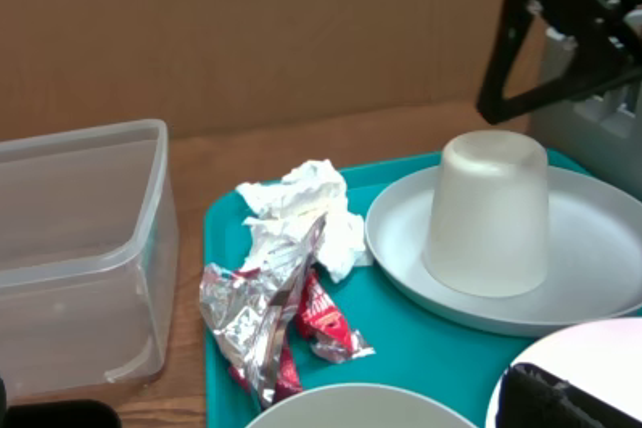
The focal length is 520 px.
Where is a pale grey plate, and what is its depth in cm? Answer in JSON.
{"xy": [613, 250], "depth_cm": 34.3}
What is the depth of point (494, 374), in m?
0.277
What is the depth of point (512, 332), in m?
0.292
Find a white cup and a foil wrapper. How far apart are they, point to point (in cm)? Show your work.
White cup: at (485, 255), depth ~ 30.8 cm
Foil wrapper: at (248, 298), depth ~ 29.3 cm
Difference in the image plane ~ 14.2 cm
Depth difference = 30.8 - 29.3 = 1.5 cm
Distance = sqrt(difference in the image plane**2 + depth difference**2) = sqrt(14.2**2 + 1.5**2) = 14.3 cm
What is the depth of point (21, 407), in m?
0.254
